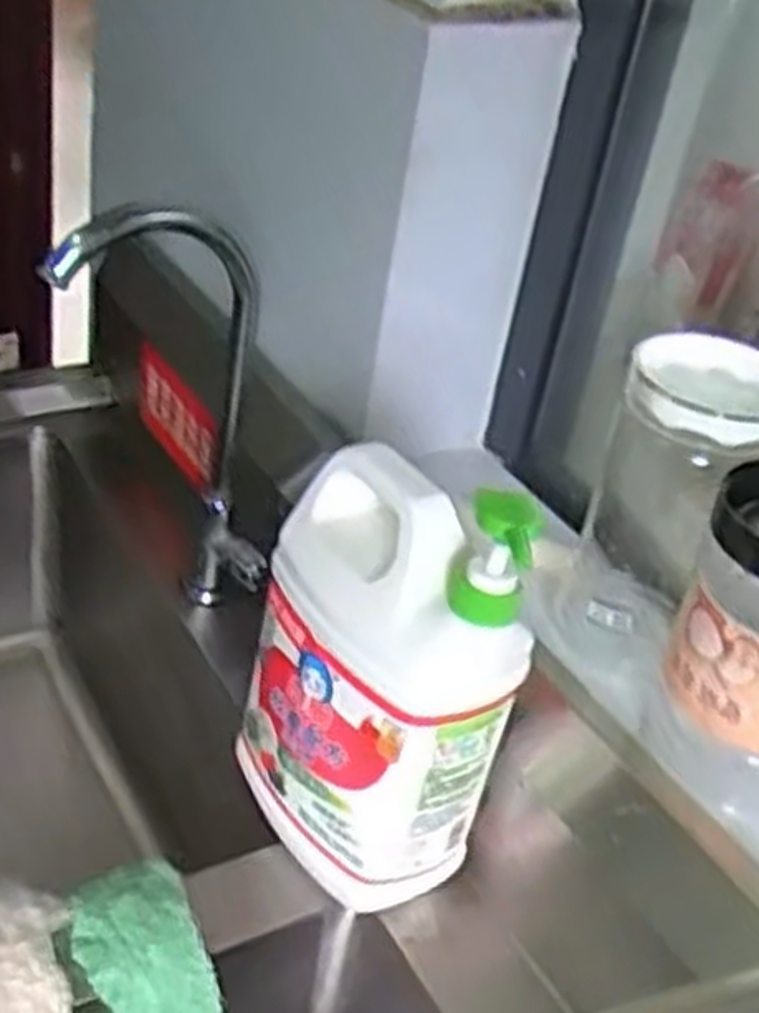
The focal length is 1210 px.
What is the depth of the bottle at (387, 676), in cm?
64.5
